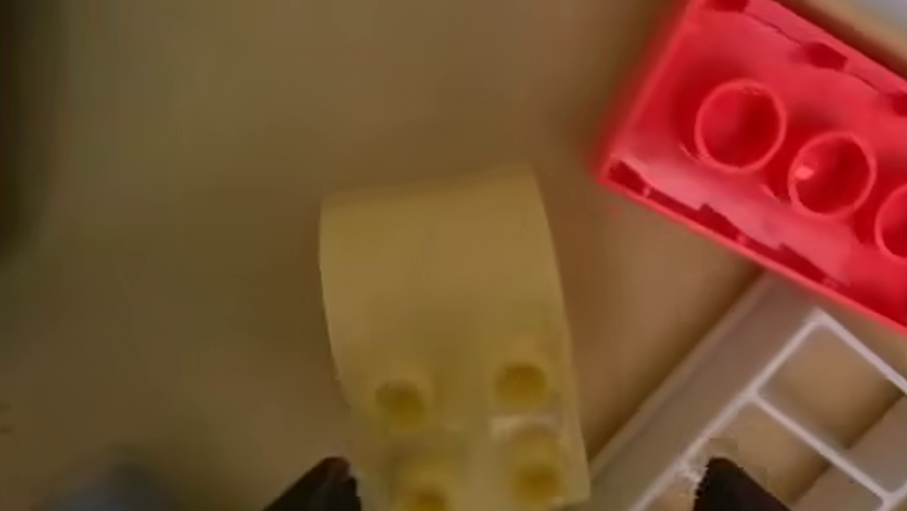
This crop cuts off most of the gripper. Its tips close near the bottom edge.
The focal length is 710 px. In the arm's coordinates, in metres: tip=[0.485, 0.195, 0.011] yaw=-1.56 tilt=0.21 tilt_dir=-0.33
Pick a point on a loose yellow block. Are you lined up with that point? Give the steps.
Loose yellow block: pixel (446, 344)
Where the gripper would land: (520, 464)
Gap right in the image ~ -0.010 m
Gap up in the image ~ 0.019 m
Image right, in the arm's axes = (cos(yaw), sin(yaw)) = (cos(-1.56), sin(-1.56)) = (0.011, -1.000)
Image up, in the arm's axes = (-sin(yaw), cos(yaw)) = (1.000, 0.011)
Move = gap right * image right + gap up * image up = -0.010 * (0.011, -1.000) + 0.019 * (1.000, 0.011) = (0.019, 0.010) m
Goal = tip + move = (0.485, 0.195) + (0.019, 0.010) = (0.504, 0.205) m
Distance to move = sqrt(0.019**2 + 0.010**2) = 0.021 m
Lined up (within 0.02 m)? 0.021 >= 0.02, so no
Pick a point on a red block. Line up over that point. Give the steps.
Red block: pixel (826, 155)
Where the gripper would land: (520, 464)
Gap right in the image ~ 0.046 m
Gap up in the image ~ 0.043 m
Image right, in the arm's axes = (cos(yaw), sin(yaw)) = (cos(-1.56), sin(-1.56)) = (0.011, -1.000)
Image up, in the arm's axes = (-sin(yaw), cos(yaw)) = (1.000, 0.011)
Move = gap right * image right + gap up * image up = 0.046 * (0.011, -1.000) + 0.043 * (1.000, 0.011) = (0.044, -0.046) m
Goal = tip + move = (0.485, 0.195) + (0.044, -0.046) = (0.529, 0.149) m
Distance to move = sqrt(0.044**2 + (-0.046)**2) = 0.064 m
Lined up before the move (within 0.02 m)? 0.064 >= 0.02, so no
